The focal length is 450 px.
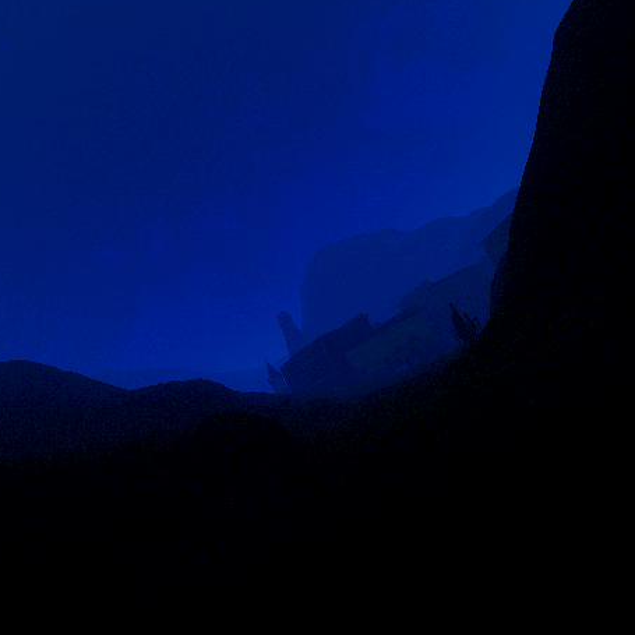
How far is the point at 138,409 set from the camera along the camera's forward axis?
35809 millimetres

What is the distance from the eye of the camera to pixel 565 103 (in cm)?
1631

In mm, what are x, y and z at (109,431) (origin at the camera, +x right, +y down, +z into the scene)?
(-15391, 8507, 31571)

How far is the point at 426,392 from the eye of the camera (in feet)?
63.3

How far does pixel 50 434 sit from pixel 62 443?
1907 mm

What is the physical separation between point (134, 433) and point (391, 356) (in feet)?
144

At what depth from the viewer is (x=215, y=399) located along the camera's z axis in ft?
124

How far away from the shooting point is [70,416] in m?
33.5

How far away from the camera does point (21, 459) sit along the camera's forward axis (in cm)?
1772

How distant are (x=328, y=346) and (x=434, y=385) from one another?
56.5m

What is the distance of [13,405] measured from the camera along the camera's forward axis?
116 feet

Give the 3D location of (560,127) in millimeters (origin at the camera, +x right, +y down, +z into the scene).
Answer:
(8115, -6265, 16239)

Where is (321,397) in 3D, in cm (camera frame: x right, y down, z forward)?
(49, 944, 5173)

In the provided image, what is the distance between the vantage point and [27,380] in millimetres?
43010

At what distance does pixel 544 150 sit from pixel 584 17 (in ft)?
15.0

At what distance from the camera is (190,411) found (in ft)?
114
